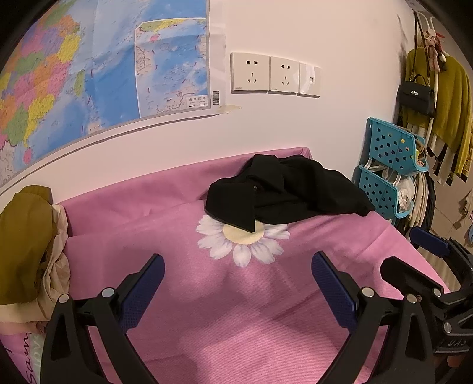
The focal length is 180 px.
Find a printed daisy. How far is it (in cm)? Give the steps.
Location: (242, 236)
Edge pixels: (202, 238), (281, 247)
Apparent size = sqrt((281 - 202)^2 + (247 - 238)^2) = 80 px
True size ≈ 12.1 cm
Depth = focal length * true size / apparent size = 180 * 12.1 / 80 = 27.2 cm
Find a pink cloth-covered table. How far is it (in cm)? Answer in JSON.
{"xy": [165, 236], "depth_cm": 27.4}
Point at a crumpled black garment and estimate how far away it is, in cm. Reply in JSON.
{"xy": [284, 189], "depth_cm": 31.4}
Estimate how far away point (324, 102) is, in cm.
45.1
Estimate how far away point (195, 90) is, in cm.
31.1
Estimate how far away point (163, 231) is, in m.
0.283
